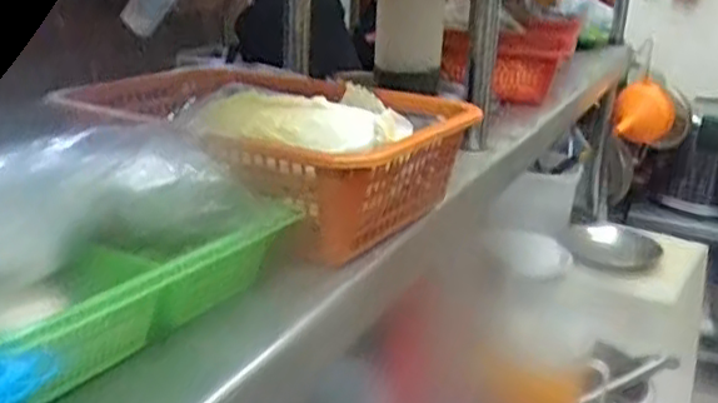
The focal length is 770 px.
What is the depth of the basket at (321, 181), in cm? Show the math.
Endpoints: (46, 101), (452, 168)
Actual size: about 33.8 cm
Size in pixels = sqrt((452 - 46)^2 + (168 - 101)^2) = 411 px
Distance from the camera = focal length * actual size / size in pixels = 770 * 33.8 / 411 = 63.3 cm
